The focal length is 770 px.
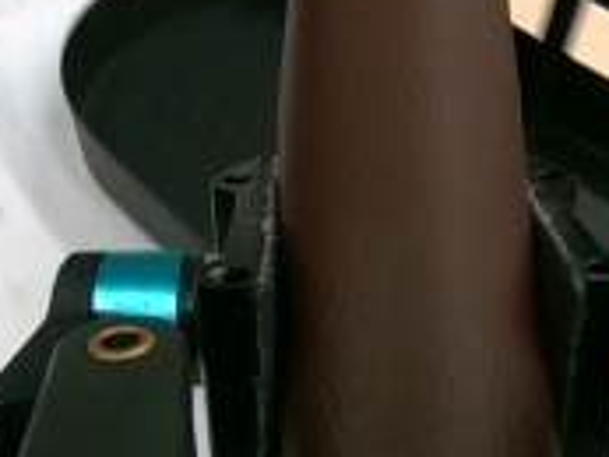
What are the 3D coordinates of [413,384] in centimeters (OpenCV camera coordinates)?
(1.2, 1.7, 8.2)

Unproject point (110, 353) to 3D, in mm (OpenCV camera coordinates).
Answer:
(-19, 12, 75)

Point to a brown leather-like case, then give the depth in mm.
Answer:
[427, 279], 87 mm

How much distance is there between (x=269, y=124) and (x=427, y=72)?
0.200 m

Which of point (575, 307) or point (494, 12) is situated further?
point (494, 12)

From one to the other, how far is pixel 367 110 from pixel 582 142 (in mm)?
208

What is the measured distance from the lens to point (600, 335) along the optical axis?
0.083 metres

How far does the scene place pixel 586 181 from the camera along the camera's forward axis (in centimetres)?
27.5

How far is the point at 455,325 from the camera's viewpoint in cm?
8.4

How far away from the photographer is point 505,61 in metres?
0.106

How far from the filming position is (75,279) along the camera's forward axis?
3.50 inches

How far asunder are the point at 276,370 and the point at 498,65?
0.168 ft

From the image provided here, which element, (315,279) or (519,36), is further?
(519,36)

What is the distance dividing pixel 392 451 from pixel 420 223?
27mm

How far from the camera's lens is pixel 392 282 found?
3.44 inches

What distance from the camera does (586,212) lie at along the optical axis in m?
0.266

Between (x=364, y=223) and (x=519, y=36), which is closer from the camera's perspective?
(x=364, y=223)

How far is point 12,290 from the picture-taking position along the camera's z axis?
0.799 feet
